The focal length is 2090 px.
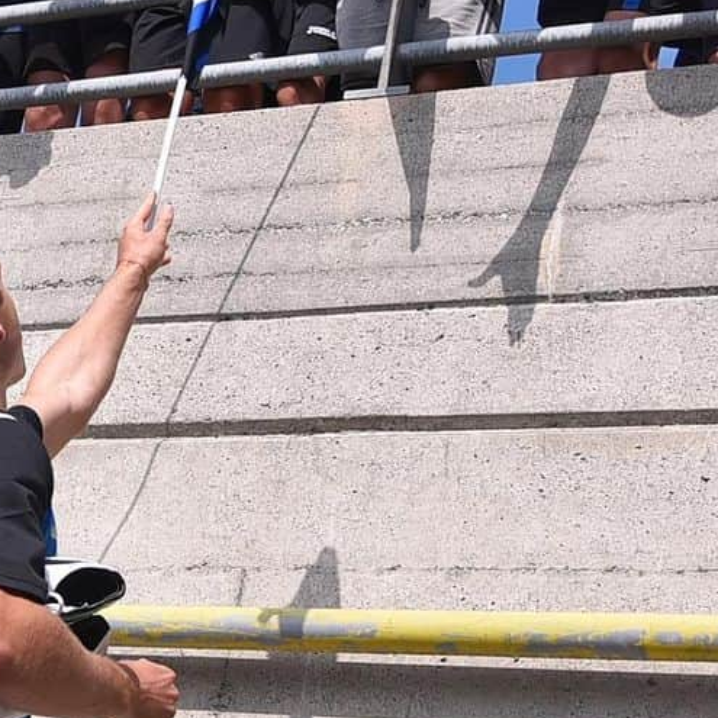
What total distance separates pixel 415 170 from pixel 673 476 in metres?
1.34

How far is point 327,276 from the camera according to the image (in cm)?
607

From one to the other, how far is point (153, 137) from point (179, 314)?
0.70 metres

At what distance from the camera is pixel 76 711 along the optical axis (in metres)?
3.50

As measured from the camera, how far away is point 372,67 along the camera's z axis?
6465 mm

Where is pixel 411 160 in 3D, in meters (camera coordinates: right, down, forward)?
(0.15, -0.59, 6.14)

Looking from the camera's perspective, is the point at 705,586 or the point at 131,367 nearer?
the point at 705,586

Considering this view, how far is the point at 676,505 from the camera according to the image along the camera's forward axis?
526 centimetres

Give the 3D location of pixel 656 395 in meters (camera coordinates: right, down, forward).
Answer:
(0.77, 0.09, 5.41)

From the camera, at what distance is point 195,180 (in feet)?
21.2

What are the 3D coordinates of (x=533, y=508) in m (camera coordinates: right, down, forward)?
(0.45, 0.38, 5.42)

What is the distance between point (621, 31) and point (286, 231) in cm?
114

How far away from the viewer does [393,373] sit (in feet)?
19.0

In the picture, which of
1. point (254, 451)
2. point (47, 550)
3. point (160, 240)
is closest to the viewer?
point (47, 550)

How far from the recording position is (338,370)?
5870mm

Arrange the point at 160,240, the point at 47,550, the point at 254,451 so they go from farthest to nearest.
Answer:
the point at 254,451 → the point at 160,240 → the point at 47,550

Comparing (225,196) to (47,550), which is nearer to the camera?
(47,550)

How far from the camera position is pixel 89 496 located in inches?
238

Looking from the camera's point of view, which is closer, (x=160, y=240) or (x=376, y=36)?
(x=160, y=240)

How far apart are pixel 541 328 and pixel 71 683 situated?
98.4 inches

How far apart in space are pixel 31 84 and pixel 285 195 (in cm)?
152

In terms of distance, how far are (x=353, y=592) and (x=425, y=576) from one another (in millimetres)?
202

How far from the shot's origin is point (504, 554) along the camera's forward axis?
5406 mm
